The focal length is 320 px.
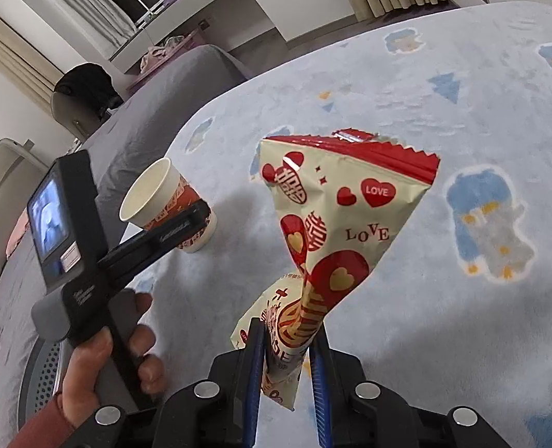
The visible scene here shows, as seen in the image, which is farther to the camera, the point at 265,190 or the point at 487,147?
the point at 265,190

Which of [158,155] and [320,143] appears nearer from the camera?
[320,143]

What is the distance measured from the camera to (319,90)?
1.210 ft

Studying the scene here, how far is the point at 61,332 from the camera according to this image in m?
0.152

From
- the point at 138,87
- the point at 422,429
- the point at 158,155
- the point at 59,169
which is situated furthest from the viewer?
the point at 138,87

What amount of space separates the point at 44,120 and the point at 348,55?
3.181 m

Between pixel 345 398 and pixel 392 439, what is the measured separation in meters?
0.020

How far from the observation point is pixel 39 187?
19.2cm

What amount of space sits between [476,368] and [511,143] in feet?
0.531

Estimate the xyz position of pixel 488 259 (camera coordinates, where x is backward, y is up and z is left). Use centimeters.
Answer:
(-15.2, -1.7, -12.2)

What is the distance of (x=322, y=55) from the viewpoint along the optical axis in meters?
0.435

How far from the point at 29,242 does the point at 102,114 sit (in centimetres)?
117.5

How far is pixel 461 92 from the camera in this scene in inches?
9.36

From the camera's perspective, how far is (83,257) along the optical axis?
170 mm

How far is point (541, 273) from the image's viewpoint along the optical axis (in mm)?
128

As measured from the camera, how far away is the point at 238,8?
212.2 centimetres

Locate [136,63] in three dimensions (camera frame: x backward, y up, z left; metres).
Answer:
(-2.339, 1.429, 1.216)

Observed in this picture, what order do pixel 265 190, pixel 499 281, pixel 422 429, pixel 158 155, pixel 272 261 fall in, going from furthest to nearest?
pixel 158 155 > pixel 265 190 > pixel 272 261 > pixel 499 281 > pixel 422 429

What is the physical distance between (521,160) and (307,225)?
19.3 cm

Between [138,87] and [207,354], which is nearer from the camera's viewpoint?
[207,354]

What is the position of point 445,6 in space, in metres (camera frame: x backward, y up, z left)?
(-1.208, 1.180, -0.867)

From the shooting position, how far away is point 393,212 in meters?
0.067

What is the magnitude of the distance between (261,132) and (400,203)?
339 mm
